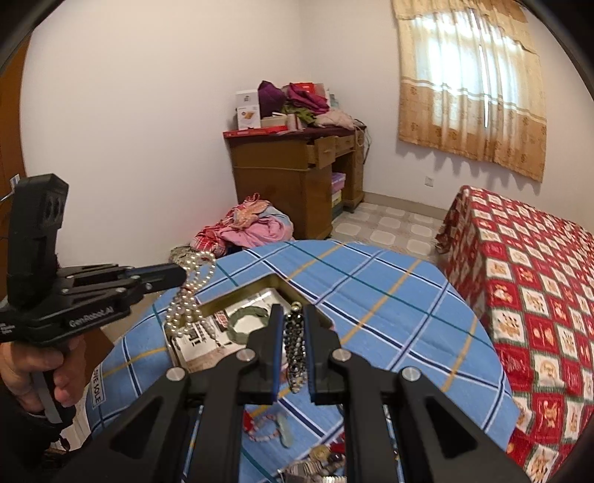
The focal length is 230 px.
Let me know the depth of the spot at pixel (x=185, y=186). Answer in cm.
I'd say 118 cm.
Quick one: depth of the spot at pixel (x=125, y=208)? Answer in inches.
36 in from the camera.
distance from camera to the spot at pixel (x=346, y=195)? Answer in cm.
Maybe 199 cm.
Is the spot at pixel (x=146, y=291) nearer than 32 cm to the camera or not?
yep
